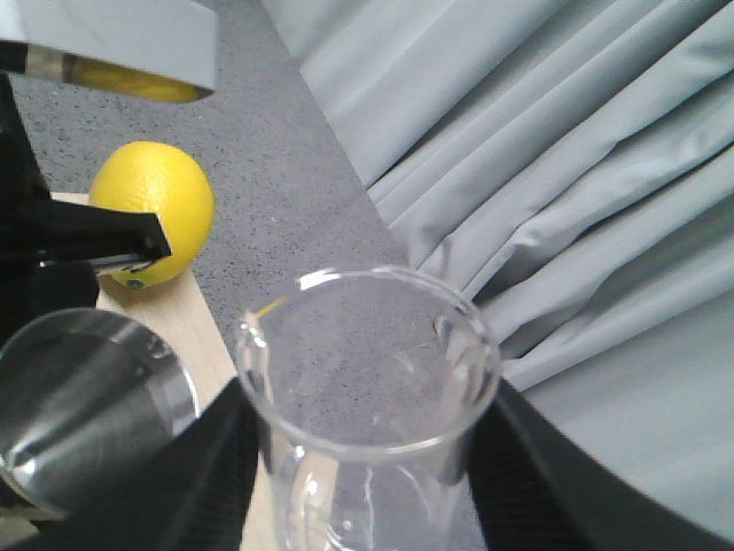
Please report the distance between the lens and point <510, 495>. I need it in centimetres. about 9.1 cm
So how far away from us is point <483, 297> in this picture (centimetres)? about 60.6 cm
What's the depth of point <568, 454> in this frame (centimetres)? about 8.2 cm
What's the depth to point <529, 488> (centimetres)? about 8.2 cm
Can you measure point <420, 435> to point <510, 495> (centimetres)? about 4.5 cm
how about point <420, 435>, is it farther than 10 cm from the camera yes
